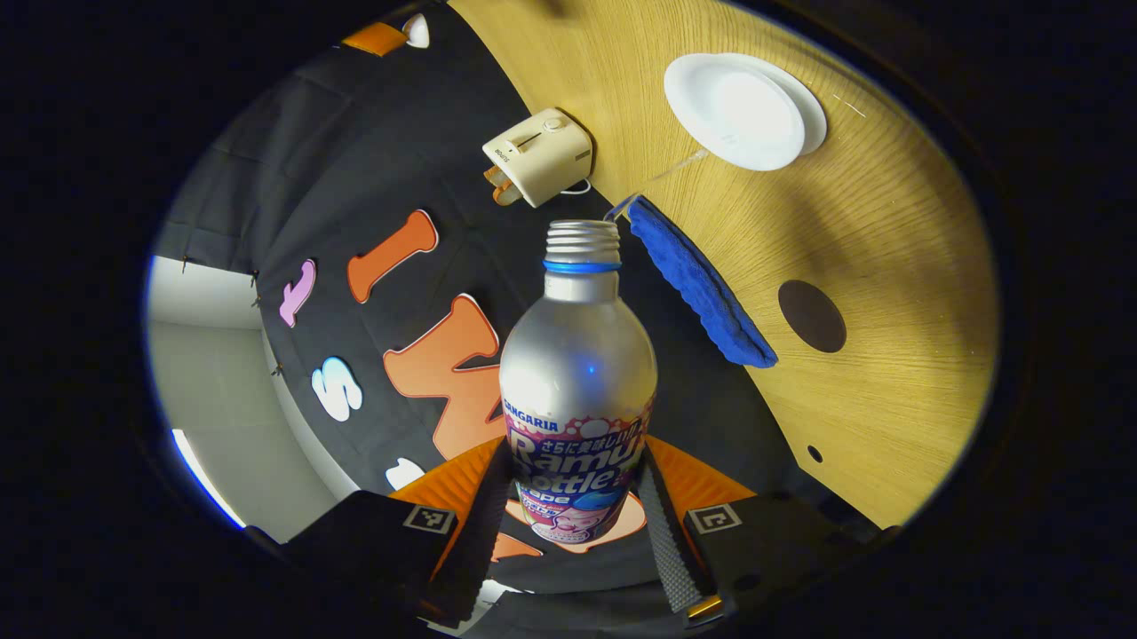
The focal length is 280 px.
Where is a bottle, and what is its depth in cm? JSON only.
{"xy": [578, 356], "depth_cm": 8.7}
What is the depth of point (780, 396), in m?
0.398
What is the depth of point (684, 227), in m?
0.361
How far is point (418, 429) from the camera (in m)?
0.540
